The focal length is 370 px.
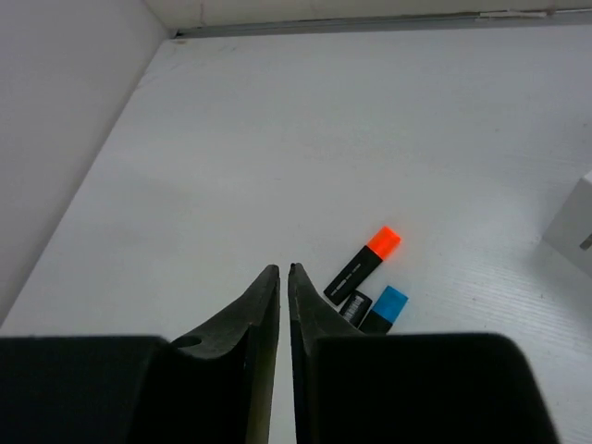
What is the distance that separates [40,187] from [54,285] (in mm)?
181

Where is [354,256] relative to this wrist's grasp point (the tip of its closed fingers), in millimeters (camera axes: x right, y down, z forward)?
(71, 18, 276)

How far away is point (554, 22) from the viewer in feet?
1.51

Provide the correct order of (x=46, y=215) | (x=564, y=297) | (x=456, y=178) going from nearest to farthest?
(x=564, y=297) → (x=456, y=178) → (x=46, y=215)

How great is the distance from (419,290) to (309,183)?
0.20 m

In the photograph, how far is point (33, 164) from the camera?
61.8cm

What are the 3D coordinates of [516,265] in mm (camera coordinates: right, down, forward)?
(219, 40, 364)

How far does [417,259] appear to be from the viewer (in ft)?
1.31

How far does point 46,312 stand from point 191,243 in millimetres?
270

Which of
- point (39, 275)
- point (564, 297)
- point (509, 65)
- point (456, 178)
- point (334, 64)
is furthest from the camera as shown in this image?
point (39, 275)

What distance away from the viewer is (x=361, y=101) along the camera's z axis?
0.52 m

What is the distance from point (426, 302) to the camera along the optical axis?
0.38 metres

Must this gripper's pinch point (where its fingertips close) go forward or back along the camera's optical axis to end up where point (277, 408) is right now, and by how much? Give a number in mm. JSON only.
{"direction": "back", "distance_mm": 92}

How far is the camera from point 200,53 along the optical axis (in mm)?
701

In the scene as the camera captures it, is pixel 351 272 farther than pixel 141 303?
No

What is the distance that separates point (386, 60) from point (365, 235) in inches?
10.80

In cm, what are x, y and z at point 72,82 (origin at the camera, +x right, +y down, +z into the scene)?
(-40.1, -25.2, 64.3)

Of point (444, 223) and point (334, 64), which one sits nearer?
point (444, 223)

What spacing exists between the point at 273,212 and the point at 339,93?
20.3cm

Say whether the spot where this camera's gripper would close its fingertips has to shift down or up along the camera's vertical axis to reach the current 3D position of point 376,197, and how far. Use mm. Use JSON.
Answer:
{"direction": "up", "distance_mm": 52}

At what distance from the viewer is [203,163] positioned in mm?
573

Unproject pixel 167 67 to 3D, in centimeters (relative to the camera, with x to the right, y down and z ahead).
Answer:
(-25.8, -31.2, 72.0)

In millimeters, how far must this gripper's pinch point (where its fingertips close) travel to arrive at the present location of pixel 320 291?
282

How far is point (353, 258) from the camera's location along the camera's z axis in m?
0.41

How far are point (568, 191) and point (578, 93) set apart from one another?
4.94 inches

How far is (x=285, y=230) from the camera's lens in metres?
0.47

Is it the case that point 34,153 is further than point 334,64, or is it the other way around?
point 34,153
